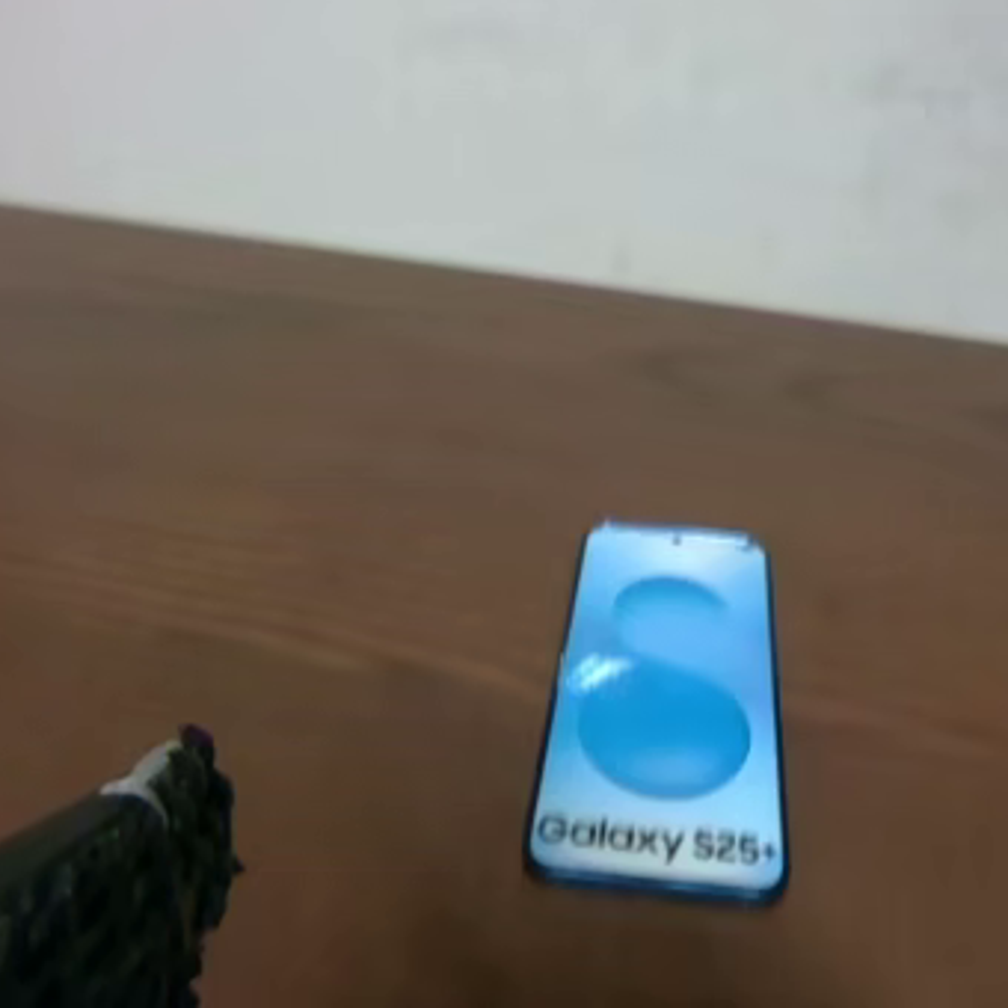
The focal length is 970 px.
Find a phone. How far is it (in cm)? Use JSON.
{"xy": [656, 810], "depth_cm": 28.0}
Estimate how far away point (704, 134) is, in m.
0.561
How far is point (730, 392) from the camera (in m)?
0.519
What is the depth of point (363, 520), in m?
0.393
